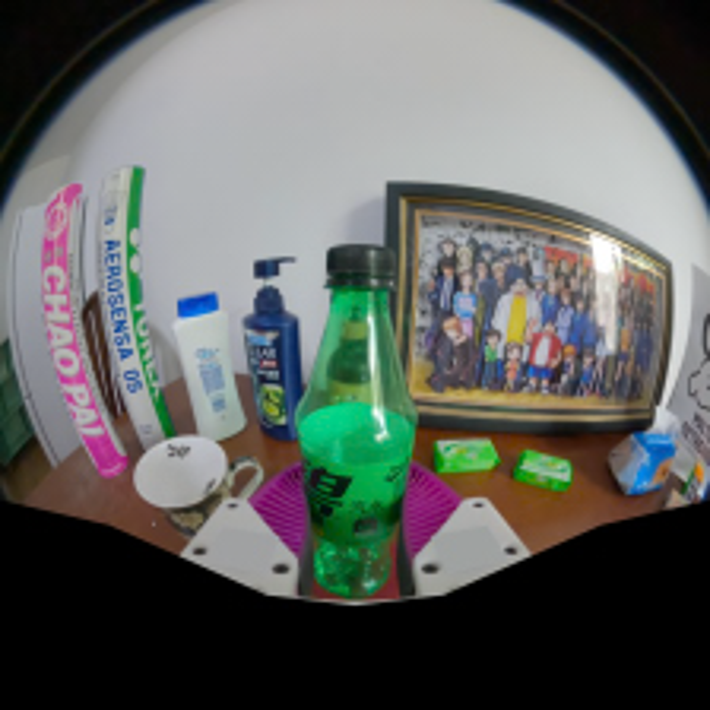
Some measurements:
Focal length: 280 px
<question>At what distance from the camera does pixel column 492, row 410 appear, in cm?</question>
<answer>Somewhere near 37.1 cm.</answer>
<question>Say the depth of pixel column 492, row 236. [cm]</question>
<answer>Maybe 33.7 cm.</answer>
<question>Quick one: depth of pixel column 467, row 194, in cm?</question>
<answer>Roughly 30.9 cm.</answer>
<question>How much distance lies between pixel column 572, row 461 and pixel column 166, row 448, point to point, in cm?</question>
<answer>51.3 cm</answer>
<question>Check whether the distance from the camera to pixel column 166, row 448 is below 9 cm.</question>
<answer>No</answer>
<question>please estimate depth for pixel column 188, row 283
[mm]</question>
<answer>Approximately 533 mm.</answer>
